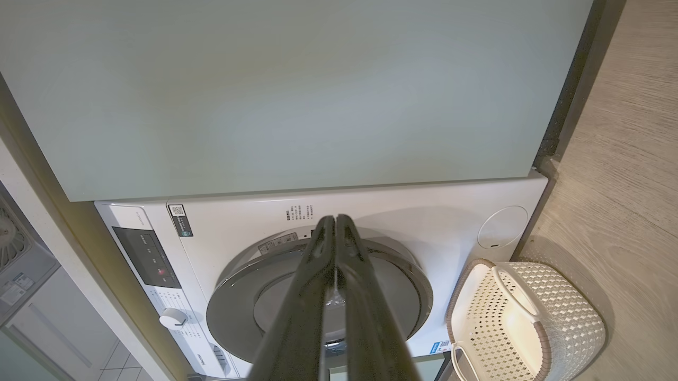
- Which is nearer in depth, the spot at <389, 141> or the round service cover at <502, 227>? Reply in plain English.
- Measured from the camera, the closer of the spot at <389, 141> and the round service cover at <502, 227> is the spot at <389, 141>.
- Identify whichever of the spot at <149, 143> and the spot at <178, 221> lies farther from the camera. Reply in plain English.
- Comparing the spot at <149, 143> with the spot at <178, 221>, the object at greater depth is the spot at <178, 221>.
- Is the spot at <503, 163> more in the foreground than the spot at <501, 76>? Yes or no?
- no
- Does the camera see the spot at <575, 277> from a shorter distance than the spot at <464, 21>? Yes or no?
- no
